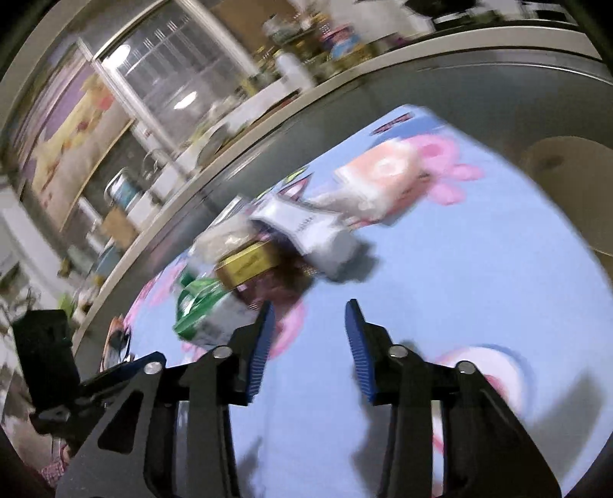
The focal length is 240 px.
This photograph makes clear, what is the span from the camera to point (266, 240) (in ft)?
0.719

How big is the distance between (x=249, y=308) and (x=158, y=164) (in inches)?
57.15

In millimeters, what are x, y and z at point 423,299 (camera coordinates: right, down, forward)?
(83, 35, 152)

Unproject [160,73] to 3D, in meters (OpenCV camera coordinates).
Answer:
(-0.989, -1.190, 1.005)

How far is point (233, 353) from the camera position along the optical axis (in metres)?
0.075

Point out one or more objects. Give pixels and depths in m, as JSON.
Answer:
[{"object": "white packet", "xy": [307, 229], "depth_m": 0.201}]

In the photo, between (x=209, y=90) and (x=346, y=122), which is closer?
(x=346, y=122)

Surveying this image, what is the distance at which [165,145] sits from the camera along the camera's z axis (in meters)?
1.171

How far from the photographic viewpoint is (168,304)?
0.452 metres

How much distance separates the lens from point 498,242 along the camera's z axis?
0.436ft

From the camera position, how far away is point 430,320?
0.457 ft

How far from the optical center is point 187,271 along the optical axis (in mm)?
347

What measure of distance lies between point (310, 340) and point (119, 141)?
1692 millimetres

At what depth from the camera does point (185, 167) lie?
114.5 cm

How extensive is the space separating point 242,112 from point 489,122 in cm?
116.6

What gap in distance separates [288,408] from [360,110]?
967 mm

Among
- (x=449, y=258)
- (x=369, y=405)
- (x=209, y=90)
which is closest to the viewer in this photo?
(x=369, y=405)

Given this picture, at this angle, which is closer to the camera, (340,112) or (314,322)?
(314,322)
